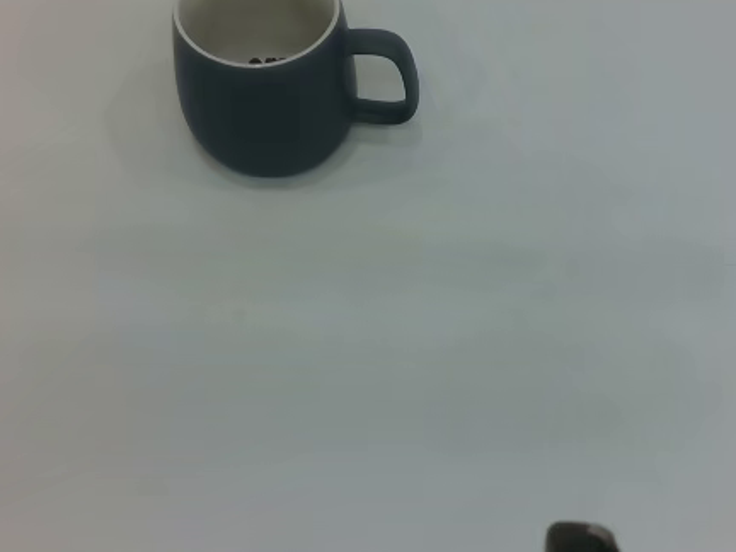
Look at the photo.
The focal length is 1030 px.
Depth of point <379, 259> from the viewer?
[a] 34 centimeters [b] 55 centimeters [c] 87 centimeters
[b] 55 centimeters
Tell me how far it is between point <295, 273> and point <147, 360>.
[a] 5 centimeters [b] 9 centimeters
[b] 9 centimeters
need distance point <465, 179> to point <602, 539>
[a] 76 centimeters [b] 49 centimeters [c] 21 centimeters [d] 32 centimeters
[c] 21 centimeters
Let me know the depth of point <147, 360>.
[a] 32 centimeters [b] 83 centimeters [c] 133 centimeters [d] 52 centimeters
[d] 52 centimeters
